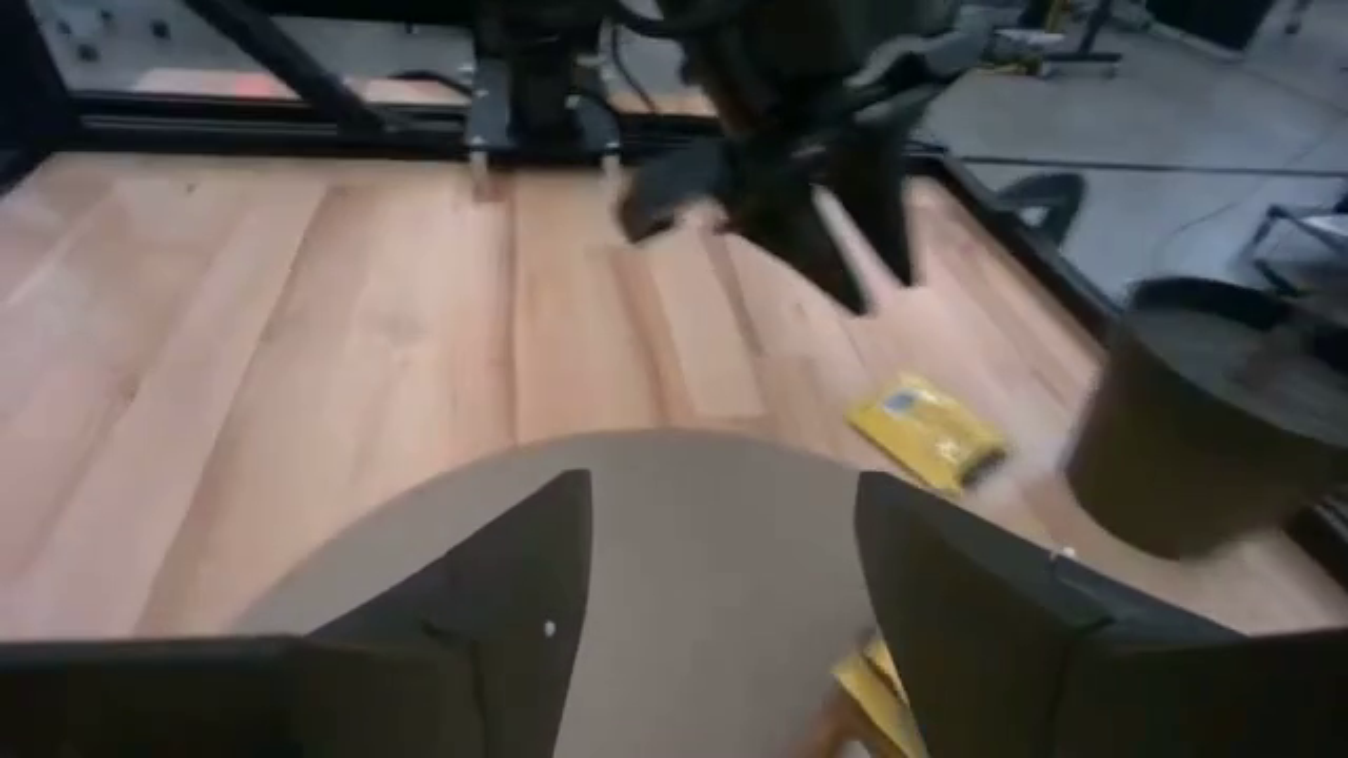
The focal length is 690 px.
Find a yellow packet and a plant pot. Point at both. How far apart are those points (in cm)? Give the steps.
Yellow packet: pixel (915, 420), depth ≈ 37.5 cm
Plant pot: pixel (1210, 451), depth ≈ 27.8 cm
Difference in the image plane ≈ 8.7 cm
Depth difference = 37.5 - 27.8 = 9.7 cm
Straight-line distance = √(difference in the image plane² + depth difference²) = √(8.7² + 9.7²) = 13.0 cm
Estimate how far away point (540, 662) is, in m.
0.075
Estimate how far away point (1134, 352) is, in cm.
29.7
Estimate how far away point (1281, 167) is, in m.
3.289
